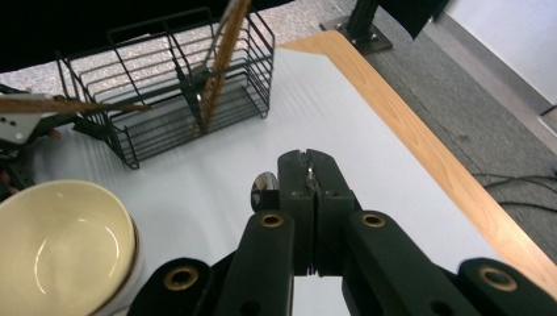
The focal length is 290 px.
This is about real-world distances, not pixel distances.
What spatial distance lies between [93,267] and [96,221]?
4.4 cm

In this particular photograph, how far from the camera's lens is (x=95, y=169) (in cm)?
36.9

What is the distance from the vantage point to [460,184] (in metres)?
0.434

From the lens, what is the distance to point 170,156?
0.388 metres

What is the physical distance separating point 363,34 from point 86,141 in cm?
147.7

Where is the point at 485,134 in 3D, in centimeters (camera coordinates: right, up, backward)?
(95.5, 10.3, -130.1)

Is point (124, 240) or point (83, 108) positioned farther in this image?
point (124, 240)

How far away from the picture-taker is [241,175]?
1.259ft

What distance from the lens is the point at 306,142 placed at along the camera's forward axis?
42.1 cm

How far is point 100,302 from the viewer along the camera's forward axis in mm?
234

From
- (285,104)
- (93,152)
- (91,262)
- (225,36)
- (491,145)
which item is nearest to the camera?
(91,262)

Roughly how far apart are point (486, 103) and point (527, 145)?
0.261 meters

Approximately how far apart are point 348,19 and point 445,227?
150.0 centimetres

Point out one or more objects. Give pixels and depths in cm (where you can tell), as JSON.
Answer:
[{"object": "black wire basket", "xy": [176, 113]}, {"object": "cream bowl", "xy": [59, 244], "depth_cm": 27.9}]

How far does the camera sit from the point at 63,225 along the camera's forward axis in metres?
0.282

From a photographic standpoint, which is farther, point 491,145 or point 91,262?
point 491,145

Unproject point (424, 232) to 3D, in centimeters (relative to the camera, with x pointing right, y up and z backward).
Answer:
(19.2, -9.8, -37.1)

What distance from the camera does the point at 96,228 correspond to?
0.289 m
